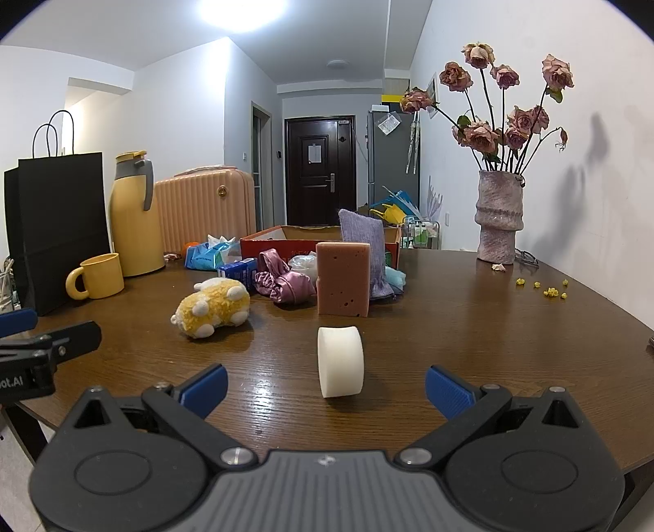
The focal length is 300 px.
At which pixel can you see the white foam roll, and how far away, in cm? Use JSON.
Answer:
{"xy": [341, 361], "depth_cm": 23.0}

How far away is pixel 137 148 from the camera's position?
269.8 cm

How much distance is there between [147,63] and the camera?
229.4 cm

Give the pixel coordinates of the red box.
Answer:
[265,242]

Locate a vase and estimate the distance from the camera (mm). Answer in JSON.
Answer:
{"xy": [498, 217], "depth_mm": 654}

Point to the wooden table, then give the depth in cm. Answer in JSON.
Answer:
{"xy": [471, 327], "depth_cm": 37.7}

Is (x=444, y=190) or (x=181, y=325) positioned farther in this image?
(x=444, y=190)

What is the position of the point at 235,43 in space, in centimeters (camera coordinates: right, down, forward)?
(-103.6, -280.7, 240.5)

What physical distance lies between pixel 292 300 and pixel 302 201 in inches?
186.49

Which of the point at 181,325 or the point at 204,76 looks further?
the point at 204,76

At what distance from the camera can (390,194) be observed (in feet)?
9.707

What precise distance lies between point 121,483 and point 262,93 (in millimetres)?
4549

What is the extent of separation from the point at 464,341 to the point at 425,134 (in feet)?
9.099

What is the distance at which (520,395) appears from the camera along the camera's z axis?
23.7cm

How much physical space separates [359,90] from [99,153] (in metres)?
4.663

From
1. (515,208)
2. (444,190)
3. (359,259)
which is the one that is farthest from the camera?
(444,190)

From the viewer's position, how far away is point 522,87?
0.709 meters

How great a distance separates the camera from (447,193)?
6.336ft

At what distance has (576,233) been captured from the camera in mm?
577

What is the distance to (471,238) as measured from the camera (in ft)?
4.869

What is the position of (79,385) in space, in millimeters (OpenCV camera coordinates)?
(-277, 100, 244)

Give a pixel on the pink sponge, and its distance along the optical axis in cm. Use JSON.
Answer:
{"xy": [343, 278], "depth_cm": 40.2}
